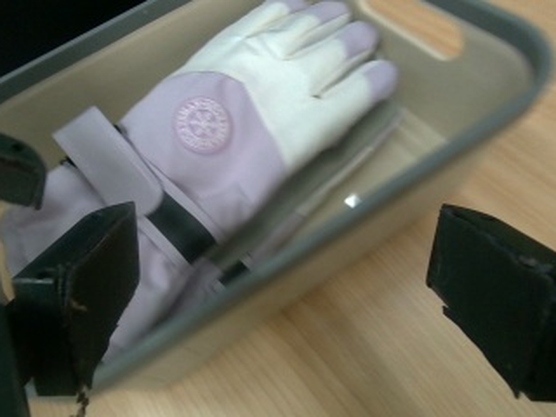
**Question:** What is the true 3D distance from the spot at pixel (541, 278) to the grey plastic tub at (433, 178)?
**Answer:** Best guess: 9.7 cm.

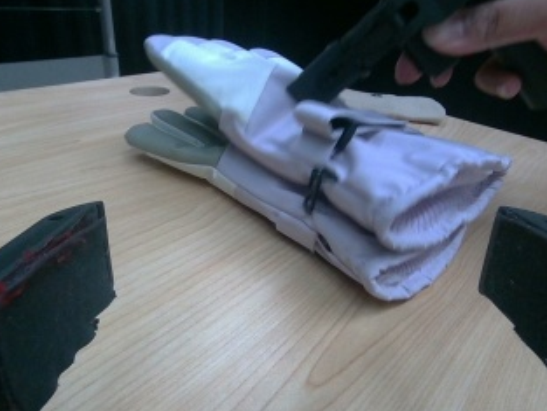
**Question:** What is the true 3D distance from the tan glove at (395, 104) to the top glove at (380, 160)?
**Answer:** Best guess: 32.1 cm.

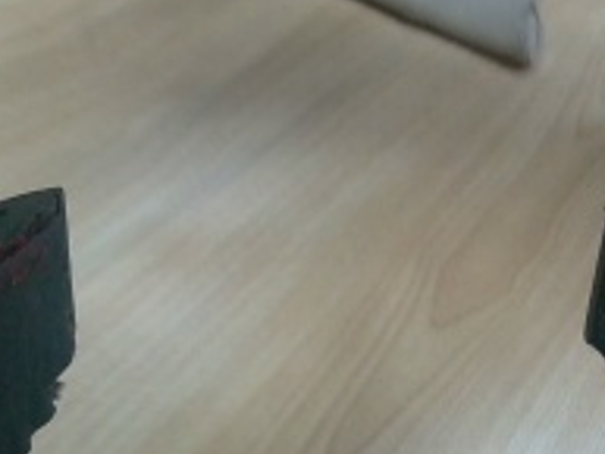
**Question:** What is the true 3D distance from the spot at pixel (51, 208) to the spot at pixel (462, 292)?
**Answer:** Best guess: 16.8 cm.

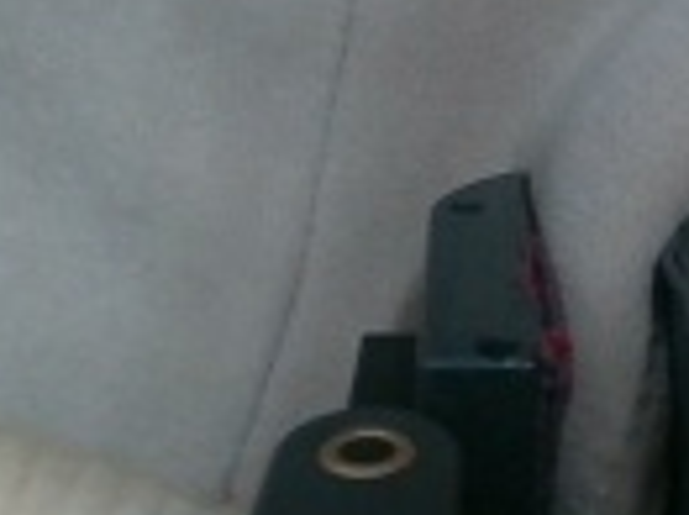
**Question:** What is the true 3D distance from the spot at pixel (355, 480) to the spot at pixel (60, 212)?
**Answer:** Best guess: 6.9 cm.

